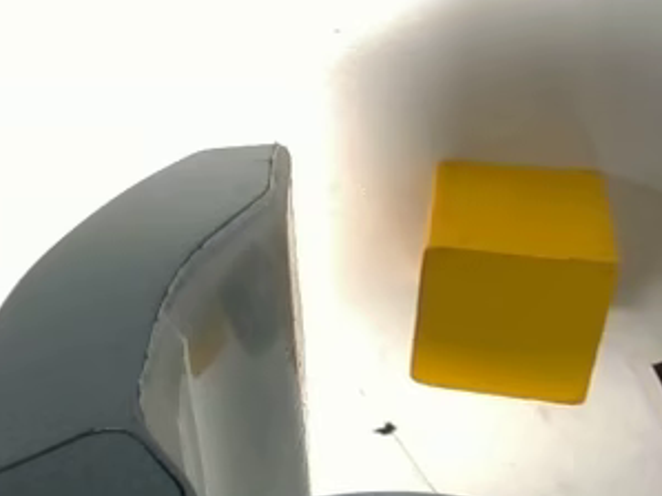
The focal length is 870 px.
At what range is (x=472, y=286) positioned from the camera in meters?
0.189

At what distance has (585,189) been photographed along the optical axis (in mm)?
207

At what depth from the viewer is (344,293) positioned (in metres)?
0.246

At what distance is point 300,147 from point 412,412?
0.094 metres

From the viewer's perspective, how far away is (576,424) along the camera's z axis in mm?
258

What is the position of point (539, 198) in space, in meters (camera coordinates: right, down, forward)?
(0.048, -0.012, 0.202)

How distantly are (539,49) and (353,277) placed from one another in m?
0.080

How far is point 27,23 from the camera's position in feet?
0.706

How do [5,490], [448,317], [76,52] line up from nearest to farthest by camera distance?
1. [5,490]
2. [448,317]
3. [76,52]

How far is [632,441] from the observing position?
0.849ft

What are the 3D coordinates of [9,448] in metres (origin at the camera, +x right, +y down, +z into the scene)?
(-0.028, 0.018, 0.075)

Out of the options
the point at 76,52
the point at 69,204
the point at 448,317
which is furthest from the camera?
the point at 69,204

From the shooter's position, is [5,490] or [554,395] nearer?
[5,490]

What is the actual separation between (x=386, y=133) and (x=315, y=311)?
0.199 ft

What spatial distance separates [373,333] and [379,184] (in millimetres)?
49

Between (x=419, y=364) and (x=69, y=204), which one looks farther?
(x=69, y=204)

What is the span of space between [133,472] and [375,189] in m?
0.160

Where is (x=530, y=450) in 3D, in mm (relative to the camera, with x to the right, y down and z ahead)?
(60, 61, 267)

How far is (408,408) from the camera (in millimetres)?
266

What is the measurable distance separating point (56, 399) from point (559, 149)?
6.29 inches

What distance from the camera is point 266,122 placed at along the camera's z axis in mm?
220

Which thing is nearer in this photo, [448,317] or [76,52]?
[448,317]

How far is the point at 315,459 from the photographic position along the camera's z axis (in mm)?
284
